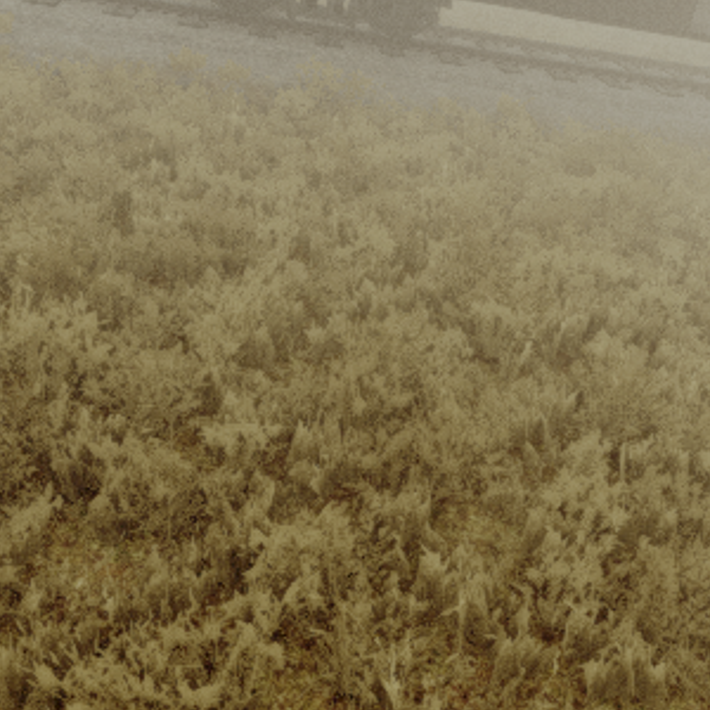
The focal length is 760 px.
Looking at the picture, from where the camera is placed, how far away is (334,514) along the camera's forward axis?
4040 millimetres

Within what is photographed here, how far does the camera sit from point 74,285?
6.21 m

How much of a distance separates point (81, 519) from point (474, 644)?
224cm

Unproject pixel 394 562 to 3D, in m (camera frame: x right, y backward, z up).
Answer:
(0.25, -4.45, -1.13)

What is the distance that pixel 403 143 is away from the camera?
30.4ft

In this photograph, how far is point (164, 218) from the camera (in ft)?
23.0

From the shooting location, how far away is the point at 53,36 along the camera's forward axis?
10485mm

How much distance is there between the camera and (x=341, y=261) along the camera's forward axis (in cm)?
716

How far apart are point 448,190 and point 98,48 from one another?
220 inches

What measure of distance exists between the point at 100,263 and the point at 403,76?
661cm

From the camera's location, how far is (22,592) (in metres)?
4.22

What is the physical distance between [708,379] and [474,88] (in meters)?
7.13

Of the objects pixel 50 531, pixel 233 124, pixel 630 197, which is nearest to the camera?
pixel 50 531

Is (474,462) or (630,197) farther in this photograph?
(630,197)

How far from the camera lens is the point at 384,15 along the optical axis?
1156cm

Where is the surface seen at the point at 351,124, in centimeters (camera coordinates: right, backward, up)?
(-2, -935, 290)

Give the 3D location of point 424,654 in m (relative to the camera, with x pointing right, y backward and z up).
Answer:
(0.39, -4.08, -1.49)

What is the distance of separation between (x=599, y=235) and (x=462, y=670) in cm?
543

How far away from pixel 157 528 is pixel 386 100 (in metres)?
7.75

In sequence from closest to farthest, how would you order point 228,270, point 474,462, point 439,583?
point 439,583
point 474,462
point 228,270

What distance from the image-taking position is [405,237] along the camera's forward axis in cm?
710

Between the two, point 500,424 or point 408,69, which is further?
point 408,69

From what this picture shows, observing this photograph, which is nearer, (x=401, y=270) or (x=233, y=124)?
(x=401, y=270)
